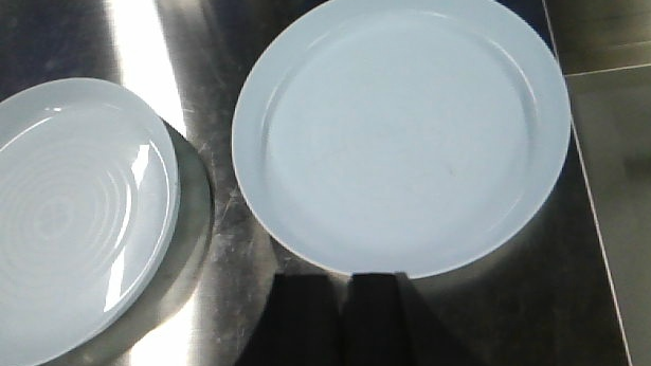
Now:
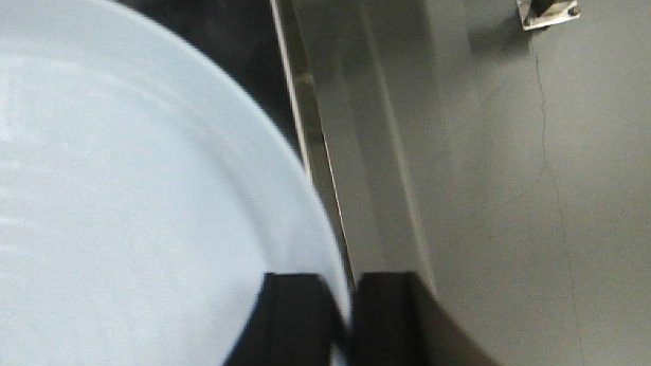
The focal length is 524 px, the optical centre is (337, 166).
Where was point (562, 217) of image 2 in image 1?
out of view
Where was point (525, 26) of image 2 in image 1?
out of view
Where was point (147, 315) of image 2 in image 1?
[479, 128]
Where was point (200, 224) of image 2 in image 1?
[507, 92]
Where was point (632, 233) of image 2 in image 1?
out of view
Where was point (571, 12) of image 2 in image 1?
out of view
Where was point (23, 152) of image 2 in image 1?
[426, 62]
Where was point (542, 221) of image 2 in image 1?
out of view
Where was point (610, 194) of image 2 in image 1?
out of view
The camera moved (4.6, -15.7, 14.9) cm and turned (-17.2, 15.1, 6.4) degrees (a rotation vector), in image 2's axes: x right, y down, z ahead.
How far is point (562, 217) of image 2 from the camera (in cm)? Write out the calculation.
Match in image 1: out of view, so can't triangulate
Depth ~ 93.2 cm
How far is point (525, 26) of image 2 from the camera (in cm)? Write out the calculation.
Match in image 1: out of view, so can't triangulate
Depth ~ 96.5 cm
